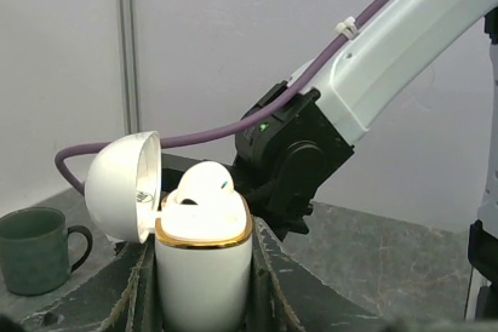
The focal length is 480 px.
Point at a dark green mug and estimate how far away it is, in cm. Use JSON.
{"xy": [18, 246], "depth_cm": 57.5}
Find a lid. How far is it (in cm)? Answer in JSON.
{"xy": [124, 175], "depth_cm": 11.3}
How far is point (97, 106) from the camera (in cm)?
100.1
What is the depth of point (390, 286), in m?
0.629
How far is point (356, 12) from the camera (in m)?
0.776
